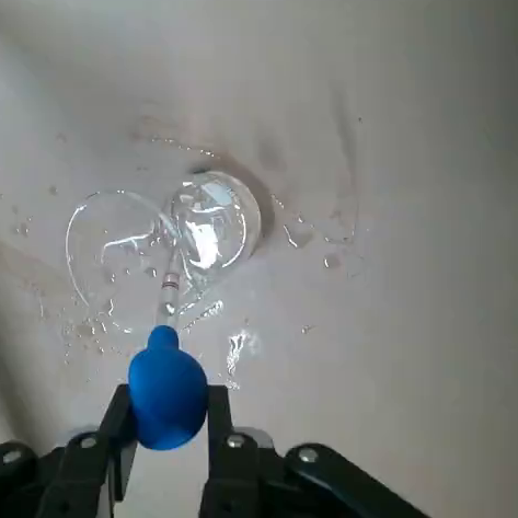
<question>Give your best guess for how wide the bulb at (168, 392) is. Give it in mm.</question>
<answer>26 mm</answer>
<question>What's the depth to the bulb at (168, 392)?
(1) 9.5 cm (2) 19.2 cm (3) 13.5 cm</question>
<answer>3</answer>
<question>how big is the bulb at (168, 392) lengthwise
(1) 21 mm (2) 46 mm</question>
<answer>2</answer>
